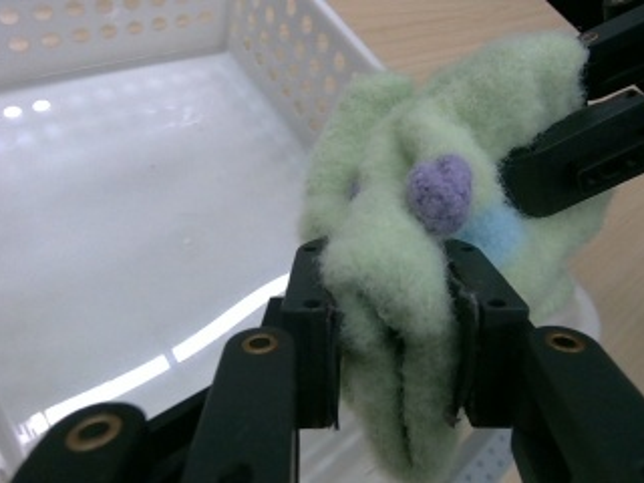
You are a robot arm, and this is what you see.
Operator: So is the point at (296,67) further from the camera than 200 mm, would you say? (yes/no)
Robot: yes
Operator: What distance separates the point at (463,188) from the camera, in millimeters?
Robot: 84 mm, roughly.
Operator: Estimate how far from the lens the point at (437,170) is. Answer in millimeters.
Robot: It's roughly 84 mm from the lens.
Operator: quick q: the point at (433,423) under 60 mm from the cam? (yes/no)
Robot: no
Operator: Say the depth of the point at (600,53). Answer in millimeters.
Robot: The camera is 127 mm from the point at (600,53).
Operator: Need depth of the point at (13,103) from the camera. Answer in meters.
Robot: It's 0.25 m away.
